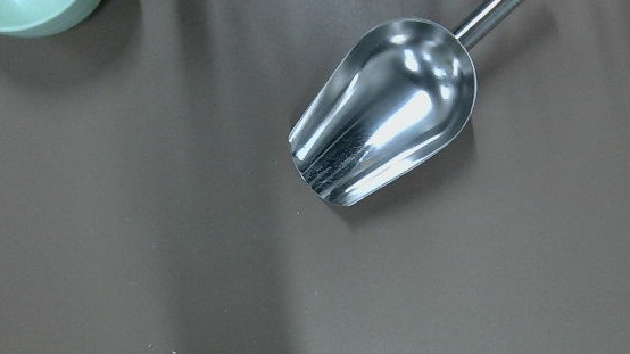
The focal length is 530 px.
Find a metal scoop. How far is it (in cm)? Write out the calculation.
Location: (394, 104)
Opposite edges: (390, 21), (474, 99)
Size in pixels = √((474 − 390)² + (99 − 21)²) = 115 px
True size ≈ 8.1 cm
Distance from the camera = focal length × true size / size in pixels = 530 × 8.1 / 115 = 37.3 cm
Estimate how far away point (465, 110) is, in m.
0.361
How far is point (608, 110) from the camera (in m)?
0.397
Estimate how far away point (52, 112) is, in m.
0.417
